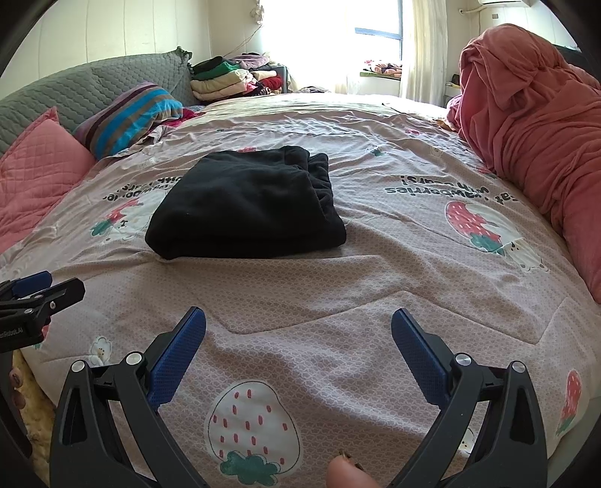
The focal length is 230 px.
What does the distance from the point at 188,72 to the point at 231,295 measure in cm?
212.3

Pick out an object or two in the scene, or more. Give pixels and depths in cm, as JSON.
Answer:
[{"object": "bedspread", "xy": [338, 300], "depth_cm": 17.6}]

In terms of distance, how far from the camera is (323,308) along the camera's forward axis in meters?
0.171

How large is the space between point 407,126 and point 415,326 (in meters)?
0.732

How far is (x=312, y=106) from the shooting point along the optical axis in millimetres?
939

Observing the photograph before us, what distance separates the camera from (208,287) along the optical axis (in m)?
0.193

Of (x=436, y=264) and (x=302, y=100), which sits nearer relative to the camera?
(x=436, y=264)

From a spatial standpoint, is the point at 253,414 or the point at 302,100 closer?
the point at 253,414

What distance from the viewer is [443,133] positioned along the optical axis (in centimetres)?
57.8

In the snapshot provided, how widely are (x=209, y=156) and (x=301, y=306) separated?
306mm

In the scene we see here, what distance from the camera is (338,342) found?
0.482 feet

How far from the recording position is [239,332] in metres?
0.159

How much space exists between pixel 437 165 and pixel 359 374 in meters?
0.439

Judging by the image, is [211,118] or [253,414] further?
[211,118]

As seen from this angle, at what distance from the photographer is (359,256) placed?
0.204 metres

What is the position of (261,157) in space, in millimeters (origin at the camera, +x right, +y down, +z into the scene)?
(-58, -138, 338)

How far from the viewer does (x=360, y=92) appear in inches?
88.92

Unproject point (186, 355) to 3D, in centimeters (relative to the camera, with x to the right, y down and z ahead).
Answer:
(-5.0, 4.8, 8.5)
